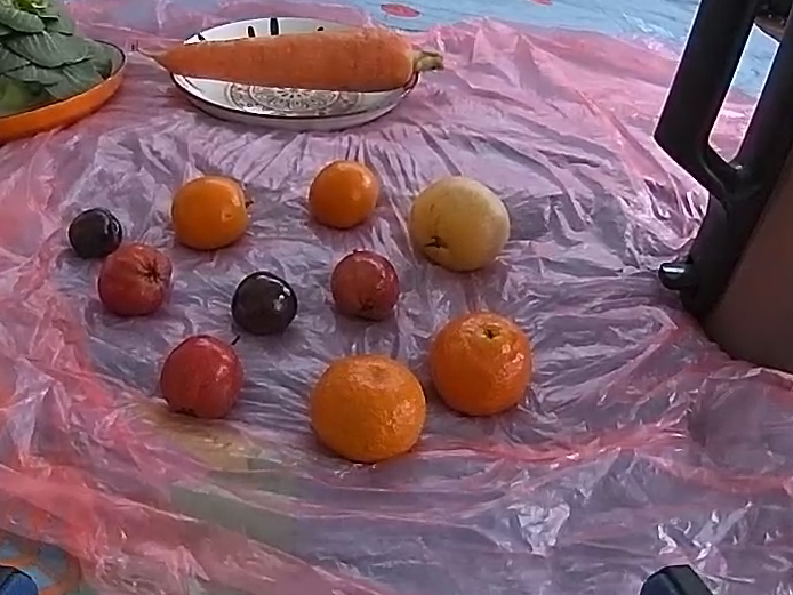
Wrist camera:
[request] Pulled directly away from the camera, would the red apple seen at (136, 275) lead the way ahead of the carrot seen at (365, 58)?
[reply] no
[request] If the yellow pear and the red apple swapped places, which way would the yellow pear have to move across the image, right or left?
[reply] left
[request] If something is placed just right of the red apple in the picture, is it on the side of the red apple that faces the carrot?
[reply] yes
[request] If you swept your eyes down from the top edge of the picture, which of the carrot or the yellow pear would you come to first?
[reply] the carrot
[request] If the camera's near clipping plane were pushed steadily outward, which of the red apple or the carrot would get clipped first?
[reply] the red apple
